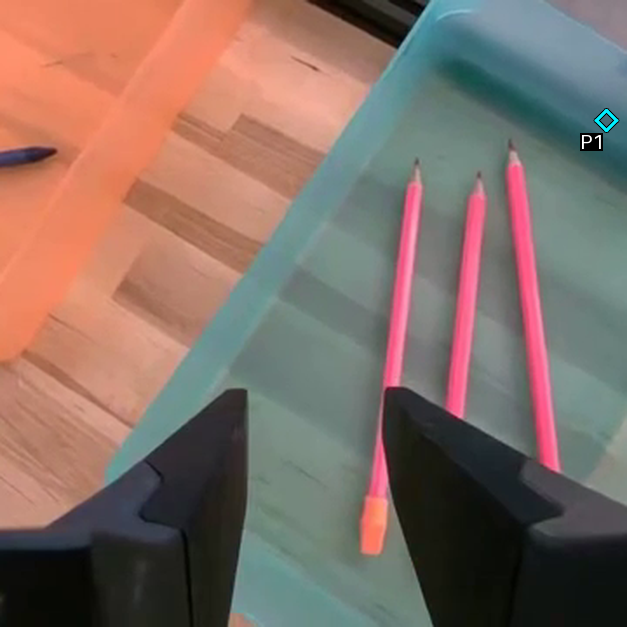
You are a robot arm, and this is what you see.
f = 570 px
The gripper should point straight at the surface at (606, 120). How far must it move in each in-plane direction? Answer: Right: 14.2 centimeters; up: 4.8 centimeters.
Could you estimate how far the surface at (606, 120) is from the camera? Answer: Approximately 25.4 centimeters.
